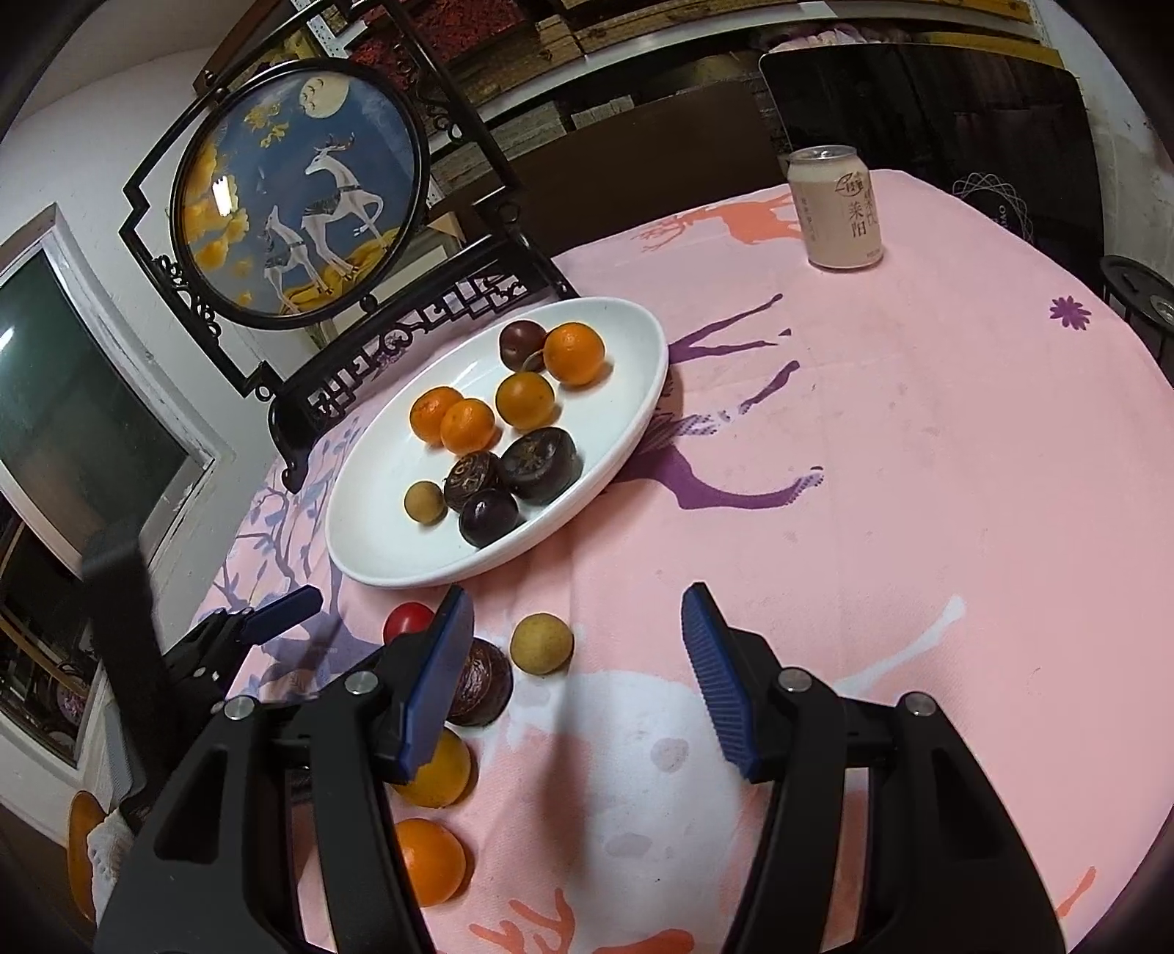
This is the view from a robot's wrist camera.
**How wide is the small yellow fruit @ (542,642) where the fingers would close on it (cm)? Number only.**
2.5

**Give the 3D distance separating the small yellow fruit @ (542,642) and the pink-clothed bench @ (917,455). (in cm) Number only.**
17.8

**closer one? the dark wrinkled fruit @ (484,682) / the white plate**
dark wrinkled fruit

